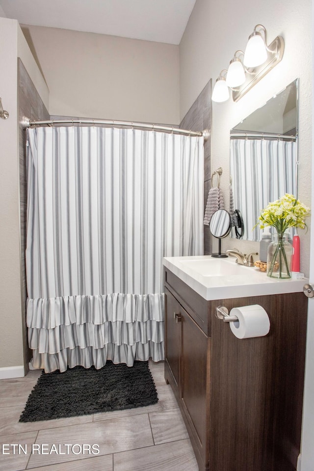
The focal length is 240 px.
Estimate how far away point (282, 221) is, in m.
1.040
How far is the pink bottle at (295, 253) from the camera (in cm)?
105.7
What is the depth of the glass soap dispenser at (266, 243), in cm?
126.2
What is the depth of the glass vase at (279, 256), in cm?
106.1
